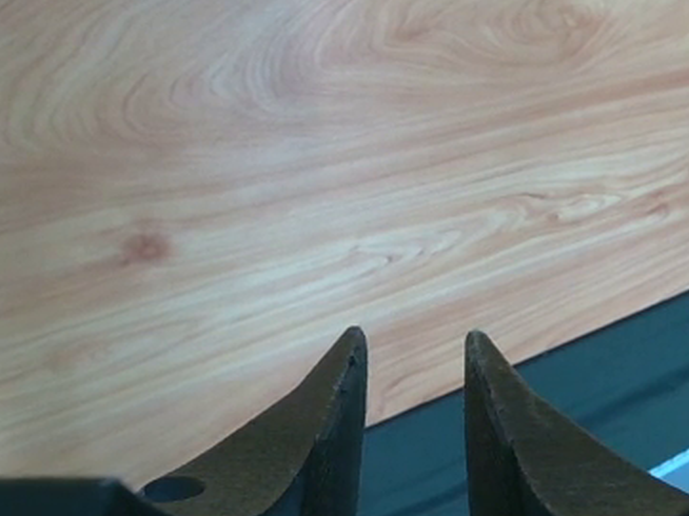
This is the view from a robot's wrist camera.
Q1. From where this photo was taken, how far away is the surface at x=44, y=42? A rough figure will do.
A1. It's about 23 cm away.

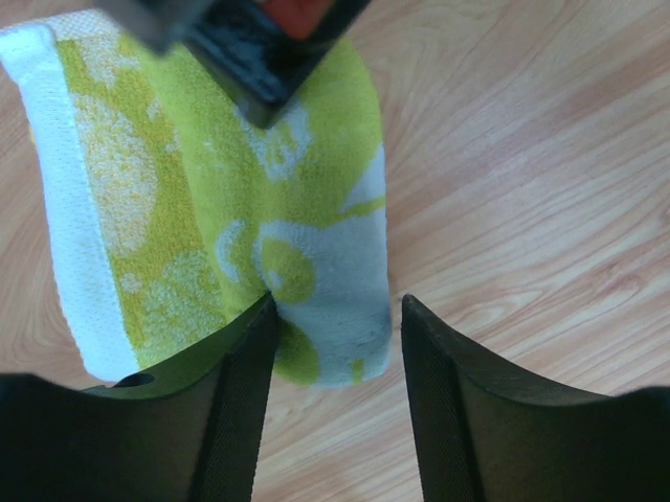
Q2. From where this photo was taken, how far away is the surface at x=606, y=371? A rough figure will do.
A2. It's about 16 cm away.

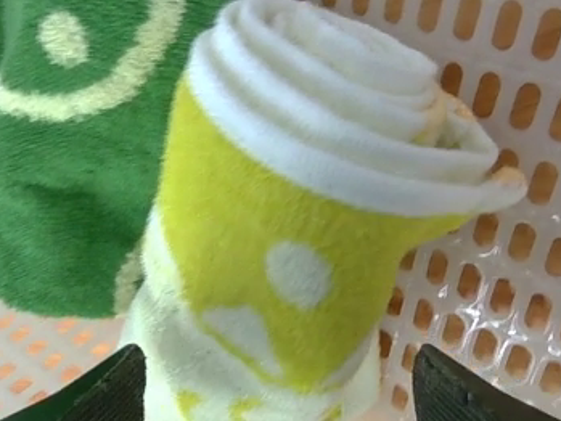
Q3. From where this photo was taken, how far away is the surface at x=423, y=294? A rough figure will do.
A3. It's about 18 cm away.

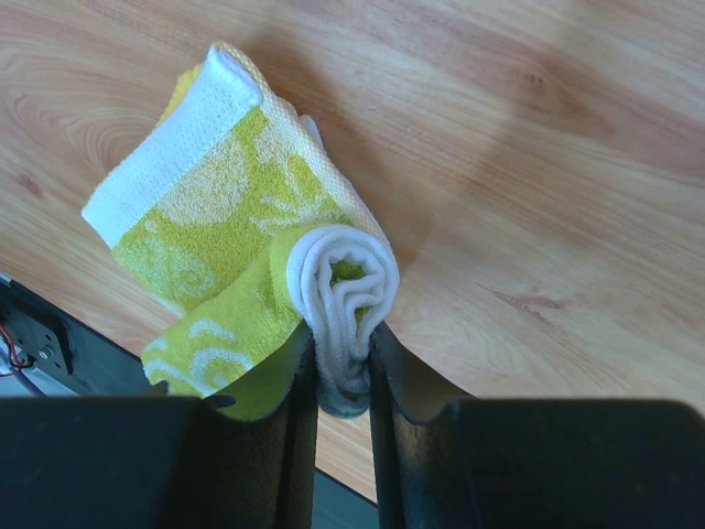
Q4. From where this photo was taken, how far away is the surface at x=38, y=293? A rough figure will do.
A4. It's about 32 cm away.

